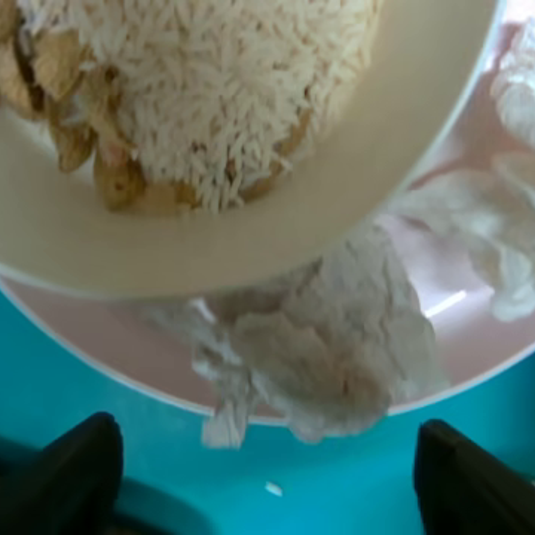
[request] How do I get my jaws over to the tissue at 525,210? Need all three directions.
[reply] Right 0.062 m / up 0.034 m / forward 0.040 m.
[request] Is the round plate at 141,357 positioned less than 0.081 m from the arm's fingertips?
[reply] Yes.
